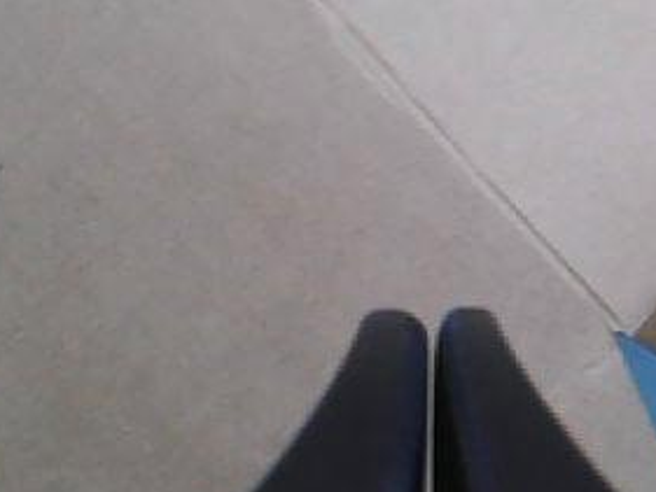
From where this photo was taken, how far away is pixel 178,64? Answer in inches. 11.8 inches.
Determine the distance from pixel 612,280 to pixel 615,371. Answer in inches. 1.0 inches.
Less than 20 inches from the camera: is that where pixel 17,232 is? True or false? True.
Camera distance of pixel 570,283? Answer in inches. 12.4 inches.
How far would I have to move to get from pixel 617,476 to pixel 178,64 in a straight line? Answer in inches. 6.4 inches.
